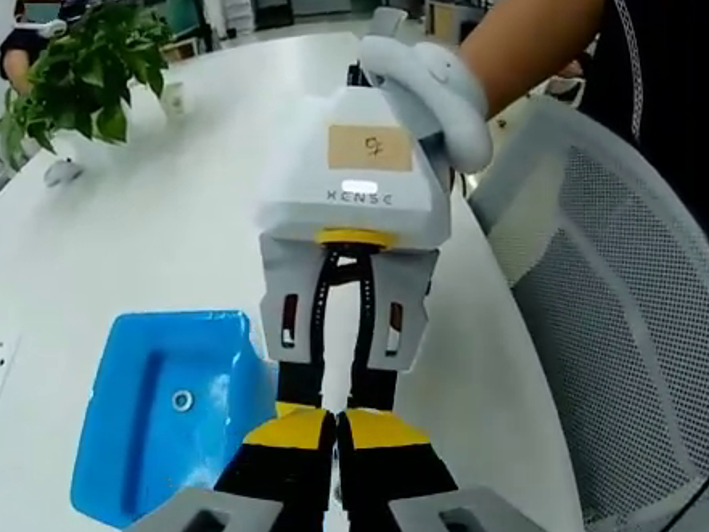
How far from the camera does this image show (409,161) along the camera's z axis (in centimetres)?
9.7

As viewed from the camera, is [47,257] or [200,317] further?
[47,257]

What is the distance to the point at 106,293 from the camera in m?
0.313

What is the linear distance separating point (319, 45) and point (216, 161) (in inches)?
37.17

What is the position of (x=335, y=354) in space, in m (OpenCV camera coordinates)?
(-0.015, 0.071, 0.267)

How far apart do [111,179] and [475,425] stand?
2.183 ft

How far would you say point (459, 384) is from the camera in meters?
0.243

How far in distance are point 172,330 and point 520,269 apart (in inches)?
14.22

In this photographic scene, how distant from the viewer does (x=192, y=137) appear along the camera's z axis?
0.576m

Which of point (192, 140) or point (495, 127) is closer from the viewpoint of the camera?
point (192, 140)

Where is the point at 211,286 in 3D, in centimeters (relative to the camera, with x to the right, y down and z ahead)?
(-14.2, 2.1, 31.8)

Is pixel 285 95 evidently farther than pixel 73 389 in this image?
Yes

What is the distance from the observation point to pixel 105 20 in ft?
1.197

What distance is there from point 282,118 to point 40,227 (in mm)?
515

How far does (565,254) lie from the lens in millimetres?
297

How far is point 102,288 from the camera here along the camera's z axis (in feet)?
1.044

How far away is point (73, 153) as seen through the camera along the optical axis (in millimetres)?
520

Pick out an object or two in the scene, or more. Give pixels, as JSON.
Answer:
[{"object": "grey mesh chair", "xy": [650, 352]}]
